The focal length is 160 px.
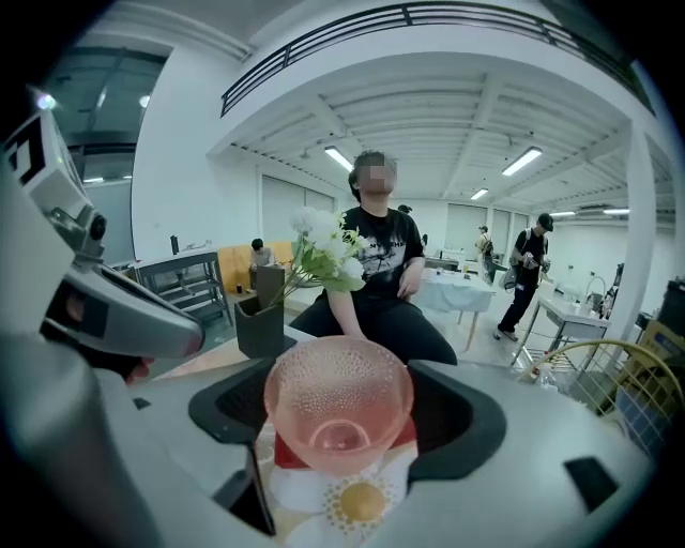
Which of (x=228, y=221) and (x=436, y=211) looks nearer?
(x=228, y=221)

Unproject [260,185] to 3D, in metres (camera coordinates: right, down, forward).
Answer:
(-1.644, -1.843, 2.752)

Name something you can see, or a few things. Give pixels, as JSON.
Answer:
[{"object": "cup", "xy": [338, 402]}, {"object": "tray", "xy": [286, 451]}]

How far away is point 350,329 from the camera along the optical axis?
0.57m

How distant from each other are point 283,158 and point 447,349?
392.3cm

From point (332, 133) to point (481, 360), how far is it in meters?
3.51

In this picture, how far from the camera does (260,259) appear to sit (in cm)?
244.5

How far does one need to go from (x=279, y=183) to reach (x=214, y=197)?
1.55 metres

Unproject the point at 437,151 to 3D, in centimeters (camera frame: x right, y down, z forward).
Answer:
(171.3, -232.0, 225.6)

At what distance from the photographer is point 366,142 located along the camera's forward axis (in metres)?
2.30

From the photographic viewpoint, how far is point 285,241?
3694mm

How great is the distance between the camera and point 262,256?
2.44 m

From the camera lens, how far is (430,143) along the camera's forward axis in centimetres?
206.9

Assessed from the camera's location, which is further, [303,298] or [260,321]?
[303,298]

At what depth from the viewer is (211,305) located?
1477 mm

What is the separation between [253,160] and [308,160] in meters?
1.13

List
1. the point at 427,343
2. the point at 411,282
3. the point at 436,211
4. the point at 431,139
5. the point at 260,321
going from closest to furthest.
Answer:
the point at 260,321
the point at 427,343
the point at 411,282
the point at 431,139
the point at 436,211

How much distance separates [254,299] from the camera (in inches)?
11.35
